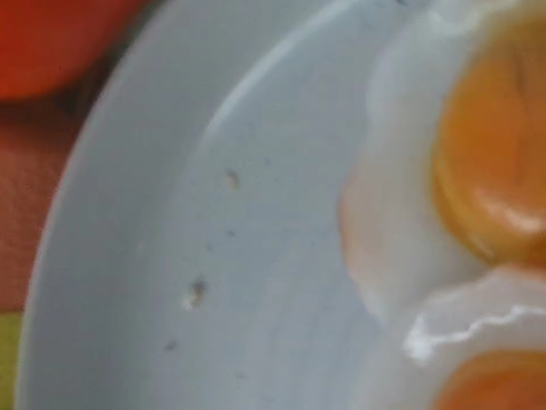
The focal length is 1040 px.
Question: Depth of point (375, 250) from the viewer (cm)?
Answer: 16.8 cm

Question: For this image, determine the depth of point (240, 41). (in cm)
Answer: 19.5 cm

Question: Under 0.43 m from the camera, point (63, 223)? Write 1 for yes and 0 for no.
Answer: 1

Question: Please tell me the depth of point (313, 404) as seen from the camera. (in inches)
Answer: 7.4 in

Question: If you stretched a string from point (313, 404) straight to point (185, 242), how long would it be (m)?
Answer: 0.042 m

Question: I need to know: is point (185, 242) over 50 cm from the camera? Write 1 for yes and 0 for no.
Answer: 0

